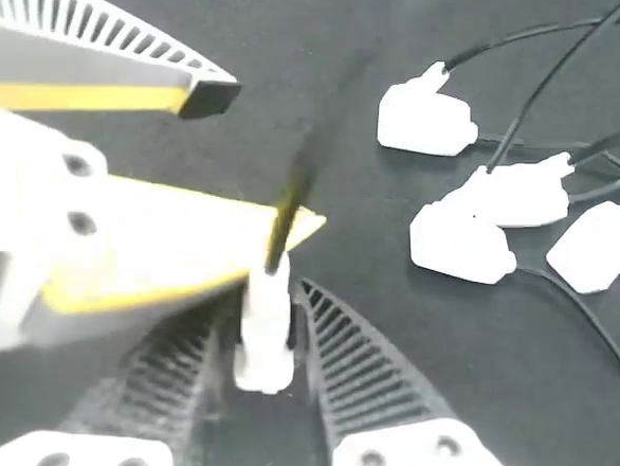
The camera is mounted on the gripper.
point (121, 294) distance to camera	8 centimeters
point (489, 225) or the small white two-prong plug seen at (263, 344) farther away	point (489, 225)
range to point (535, 414)	25 centimeters
point (397, 168) observed depth	28 centimeters
range to point (25, 112)	25 centimeters
range to point (614, 348)	27 centimeters
point (183, 180) camera depth	25 centimeters
est. distance point (614, 348) to the small white two-prong plug seen at (263, 344)	24 centimeters
